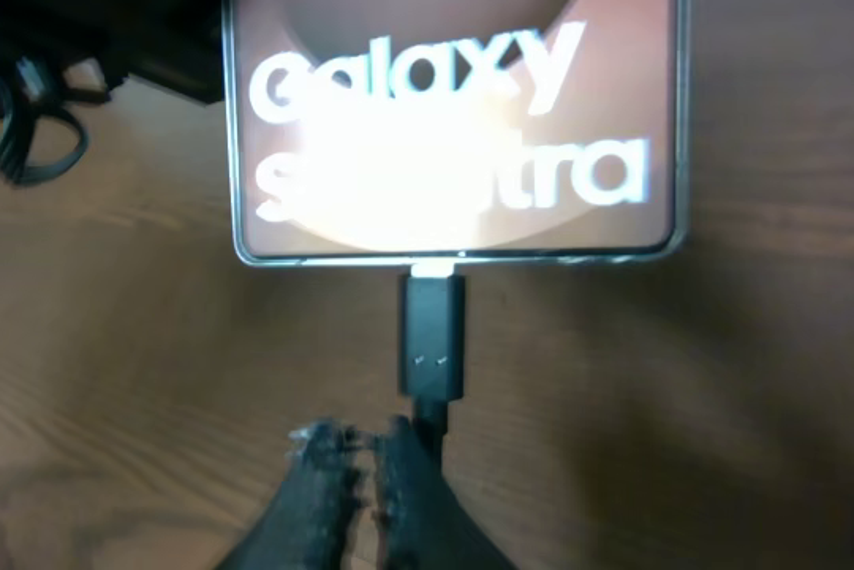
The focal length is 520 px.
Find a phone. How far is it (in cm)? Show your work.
Pixel: (457, 132)
Opposite edges: (228, 132), (685, 132)
Size in the image = 685 - 228 = 457 px
Actual size ≈ 7.5 cm
Depth = focal length · actual size / size in the image = 520 · 7.5 / 457 = 8.5 cm
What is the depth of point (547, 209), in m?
0.080
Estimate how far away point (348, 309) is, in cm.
29.2
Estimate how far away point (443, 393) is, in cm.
8.8
